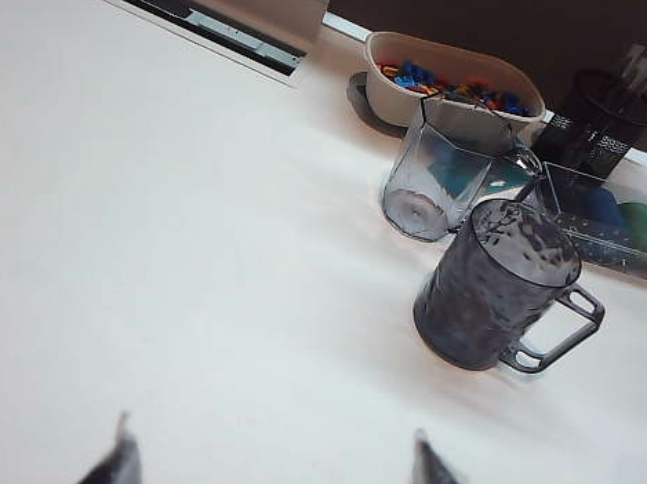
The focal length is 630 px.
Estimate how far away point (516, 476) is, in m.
0.390
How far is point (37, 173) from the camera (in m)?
0.445
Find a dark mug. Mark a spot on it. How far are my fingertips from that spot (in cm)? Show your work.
Where the fingertips would meet: pixel (272, 447), depth ≈ 9.6 cm
Dark mug: pixel (520, 247), depth ≈ 44.5 cm
Ahead = object depth − fingertip depth = 44.5 − 9.6 = 34.9 cm
Right of the fingertips ≈ 14.4 cm
Down from the fingertips ≈ -0.6 cm
Distance = √(ahead² + right² + down²) = √(34.9² + 14.4² + (-0.6)²) = 37.8 cm
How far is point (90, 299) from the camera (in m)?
0.385
